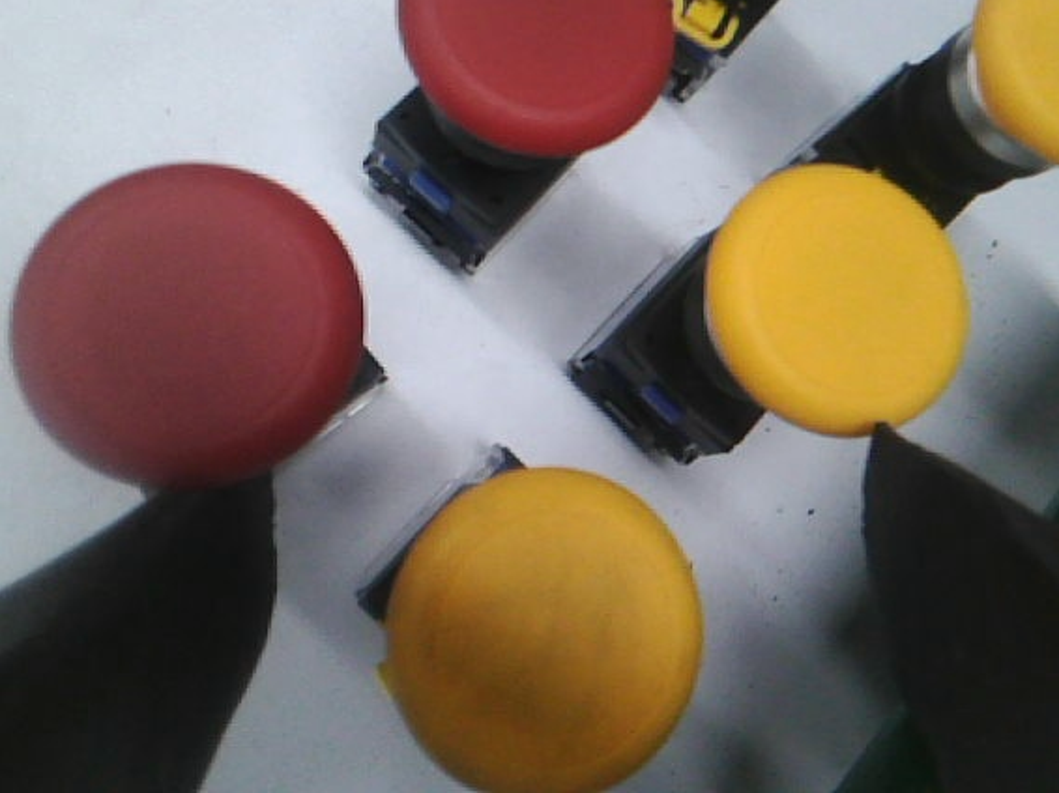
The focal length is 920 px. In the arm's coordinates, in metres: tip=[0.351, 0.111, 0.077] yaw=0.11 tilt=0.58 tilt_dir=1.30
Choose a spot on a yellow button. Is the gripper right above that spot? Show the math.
Yellow button: at (539, 625)
Spot straight below the gripper: (565, 568)
Gap right in the image ≈ -0.005 m
Gap up in the image ≈ -0.006 m
Image right, in the arm's axes = (cos(yaw), sin(yaw)) = (cos(0.11), sin(0.11)) = (0.994, 0.110)
Image up, in the arm's axes = (-sin(yaw), cos(yaw)) = (-0.110, 0.994)
Move = gap right · image right + gap up · image up = -0.005 · (0.994, 0.110) + (-0.006) · (-0.110, 0.994) = (-0.004, -0.007) m
Goal = tip + move = (0.351, 0.111) + (-0.004, -0.007) = (0.347, 0.104) m
Length of the move = √((-0.004)² + (-0.007)²) = 0.008 m
Lined up (within 0.02 m)? 0.008 < 0.02, so yes
